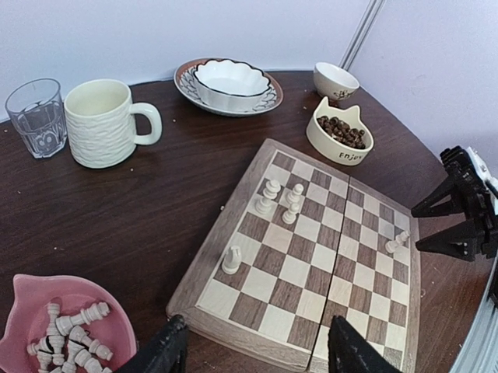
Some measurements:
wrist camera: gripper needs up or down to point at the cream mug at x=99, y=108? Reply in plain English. Camera frame says up.
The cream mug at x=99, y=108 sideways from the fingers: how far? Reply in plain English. 0.226 metres to the left, approximately.
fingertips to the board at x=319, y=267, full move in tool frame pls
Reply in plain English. Shift 0.068 metres to the right, 0.104 metres down and 0.159 metres forward.
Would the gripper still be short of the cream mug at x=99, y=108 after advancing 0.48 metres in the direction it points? No
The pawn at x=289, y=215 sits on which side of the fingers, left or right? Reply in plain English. Right.
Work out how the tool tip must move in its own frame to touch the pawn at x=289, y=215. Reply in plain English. In the end effector's own frame, reaching the pawn at x=289, y=215 takes a move of 0.036 metres to the right, 0.061 metres down and 0.204 metres forward.
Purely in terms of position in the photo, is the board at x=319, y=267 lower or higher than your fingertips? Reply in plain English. In the photo, the board at x=319, y=267 appears higher than the fingertips.
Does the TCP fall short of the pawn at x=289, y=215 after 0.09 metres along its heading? Yes
